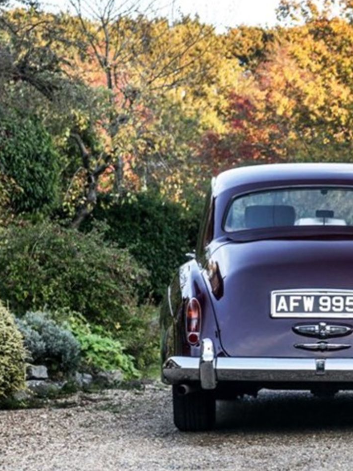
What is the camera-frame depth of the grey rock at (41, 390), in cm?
1057.8
